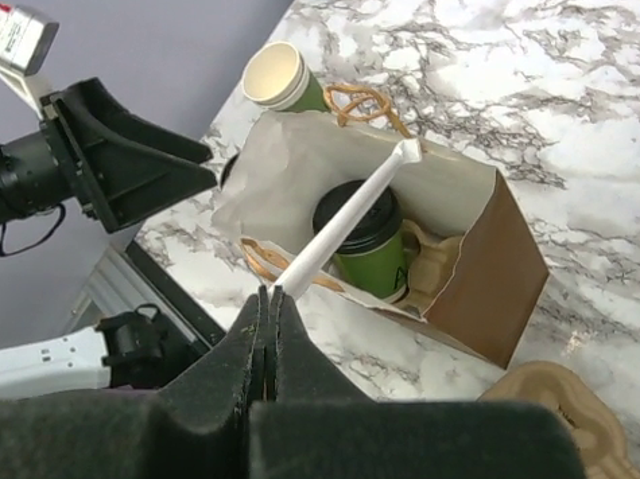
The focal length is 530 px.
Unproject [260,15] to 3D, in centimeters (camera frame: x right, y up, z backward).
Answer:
(-10.3, 38.9, -90.6)

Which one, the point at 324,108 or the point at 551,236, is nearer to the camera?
the point at 551,236

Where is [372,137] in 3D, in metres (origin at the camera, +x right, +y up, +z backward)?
(0.040, 0.079, -0.411)

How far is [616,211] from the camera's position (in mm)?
550

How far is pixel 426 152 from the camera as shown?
0.380 meters

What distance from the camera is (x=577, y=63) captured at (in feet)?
2.031

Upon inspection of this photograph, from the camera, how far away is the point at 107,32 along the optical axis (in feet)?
2.424

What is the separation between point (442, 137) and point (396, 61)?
0.493ft

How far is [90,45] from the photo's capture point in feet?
2.401

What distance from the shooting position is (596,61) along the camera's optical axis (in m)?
0.610

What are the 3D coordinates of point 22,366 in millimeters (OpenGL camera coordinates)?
(-334, -143, -575)

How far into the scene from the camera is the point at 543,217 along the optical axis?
583 millimetres

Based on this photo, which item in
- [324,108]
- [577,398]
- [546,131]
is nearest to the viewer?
[577,398]

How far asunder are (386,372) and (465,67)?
1.306 ft

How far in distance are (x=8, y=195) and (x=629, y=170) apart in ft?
1.895

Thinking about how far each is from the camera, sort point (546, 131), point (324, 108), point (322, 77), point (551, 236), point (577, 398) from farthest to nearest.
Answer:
point (322, 77) > point (324, 108) > point (546, 131) > point (551, 236) > point (577, 398)

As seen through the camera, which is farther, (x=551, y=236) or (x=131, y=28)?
(x=131, y=28)

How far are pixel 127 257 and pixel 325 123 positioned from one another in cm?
57.7

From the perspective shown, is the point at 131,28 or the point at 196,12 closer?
the point at 131,28

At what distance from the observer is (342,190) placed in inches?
21.59

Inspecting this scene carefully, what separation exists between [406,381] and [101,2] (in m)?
0.644

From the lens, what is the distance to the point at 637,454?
18.84 inches

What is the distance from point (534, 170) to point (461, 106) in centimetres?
13.0
